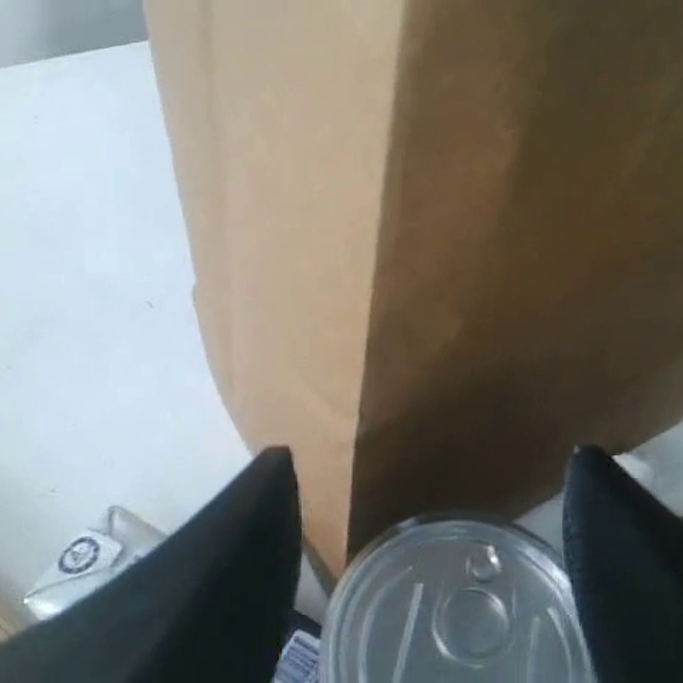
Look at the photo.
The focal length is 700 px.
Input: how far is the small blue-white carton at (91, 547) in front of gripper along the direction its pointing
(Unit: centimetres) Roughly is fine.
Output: 11cm
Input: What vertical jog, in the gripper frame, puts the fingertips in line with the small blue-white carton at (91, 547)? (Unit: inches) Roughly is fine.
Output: 4in down
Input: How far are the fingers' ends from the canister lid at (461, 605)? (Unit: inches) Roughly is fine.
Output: 3in
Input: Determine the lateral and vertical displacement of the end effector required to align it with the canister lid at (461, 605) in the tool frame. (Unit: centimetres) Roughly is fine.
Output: 1cm to the right, then 6cm down
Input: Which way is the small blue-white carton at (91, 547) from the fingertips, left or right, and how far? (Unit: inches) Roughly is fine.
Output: 5in to the left
